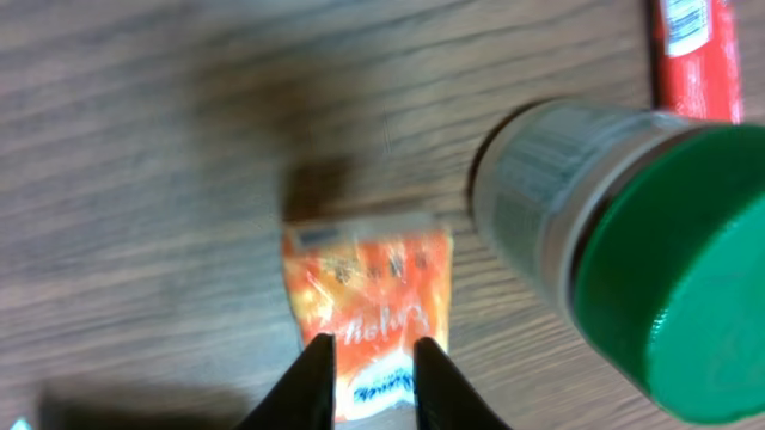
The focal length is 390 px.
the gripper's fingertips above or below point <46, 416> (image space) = above
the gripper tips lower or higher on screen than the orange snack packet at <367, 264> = lower
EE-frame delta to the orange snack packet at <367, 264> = 0.1 inches to the left, 0.5 inches up and 0.9 inches forward
